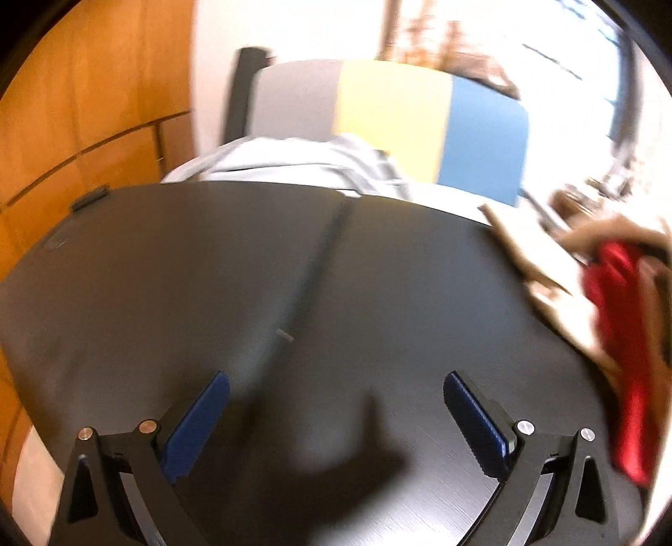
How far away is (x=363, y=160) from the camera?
2.397ft

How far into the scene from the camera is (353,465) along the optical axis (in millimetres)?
134

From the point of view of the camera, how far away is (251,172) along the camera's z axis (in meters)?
0.685

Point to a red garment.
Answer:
[626,318]

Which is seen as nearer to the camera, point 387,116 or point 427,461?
point 427,461

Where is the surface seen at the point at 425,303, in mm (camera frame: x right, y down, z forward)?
(88, 8, 244)

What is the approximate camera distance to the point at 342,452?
0.458ft

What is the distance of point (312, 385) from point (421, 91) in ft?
3.309

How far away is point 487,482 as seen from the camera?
0.117 m

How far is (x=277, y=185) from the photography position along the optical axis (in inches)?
17.51

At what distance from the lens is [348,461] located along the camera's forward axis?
0.444 ft

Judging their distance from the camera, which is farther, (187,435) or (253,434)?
(253,434)

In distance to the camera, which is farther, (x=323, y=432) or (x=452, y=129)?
(x=452, y=129)

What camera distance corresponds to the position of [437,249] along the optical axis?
32.1 cm

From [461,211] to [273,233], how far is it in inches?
22.35

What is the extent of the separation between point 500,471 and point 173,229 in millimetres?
427

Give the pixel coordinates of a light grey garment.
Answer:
[303, 161]

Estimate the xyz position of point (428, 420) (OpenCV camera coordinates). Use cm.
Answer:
(6.4, 8.6, 15.6)

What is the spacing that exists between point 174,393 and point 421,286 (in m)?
0.250
